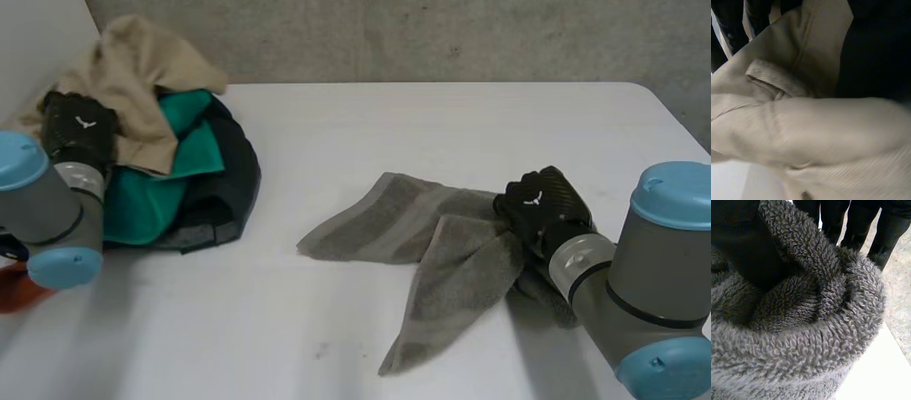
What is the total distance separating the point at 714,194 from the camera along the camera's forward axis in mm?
462

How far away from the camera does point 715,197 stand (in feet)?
1.51

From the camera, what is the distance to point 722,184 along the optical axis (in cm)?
47.2

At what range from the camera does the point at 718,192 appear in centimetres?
46.6

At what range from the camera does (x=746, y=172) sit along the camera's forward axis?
49.7cm

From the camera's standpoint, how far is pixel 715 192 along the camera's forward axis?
18.24 inches
